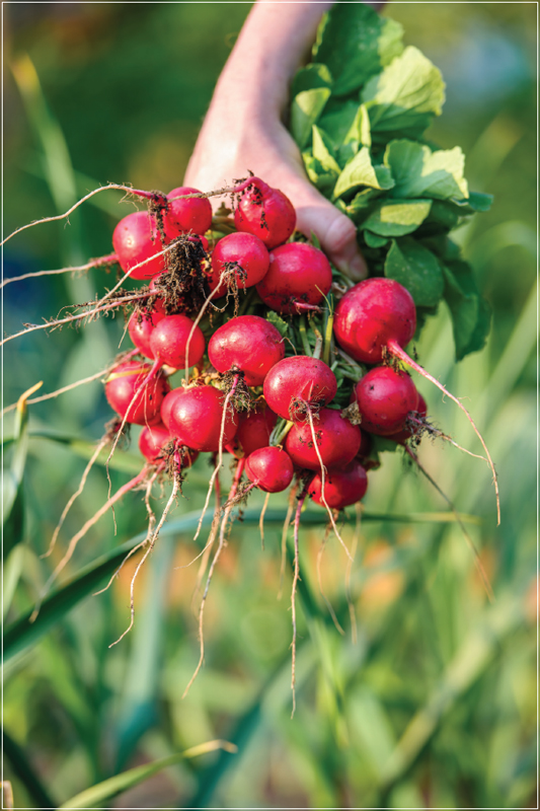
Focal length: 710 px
**From the image, estimate how long the thin white root near 293,603 really is.**
I'd say 0.11 metres.

**How wide is the red radish near 388,333 from the gripper's point of view?**
It's about 0.04 metres across.

**Before I go further, how long is the red radish near 388,333?**
Approximately 0.14 metres.

